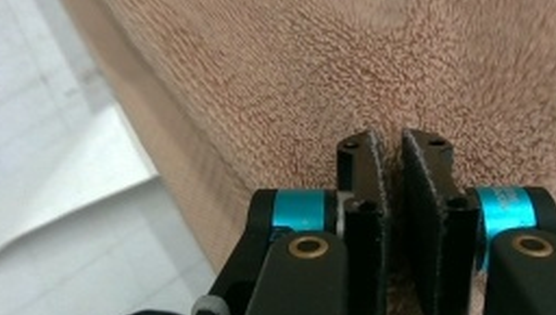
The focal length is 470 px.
camera depth of the point at x=179, y=150:
14.2 cm
closer to camera (the point at x=61, y=177 vs the point at x=481, y=159):
the point at x=481, y=159
measured distance the point at x=61, y=177 to the point at x=481, y=159:
12.3 cm
the point at x=365, y=20 camera range:
15.5 cm
sensor-to-point at x=244, y=90 distance:
14.7 cm
distance from camera to the point at x=331, y=120:
13.1 cm
depth to the point at x=272, y=31:
16.3 cm
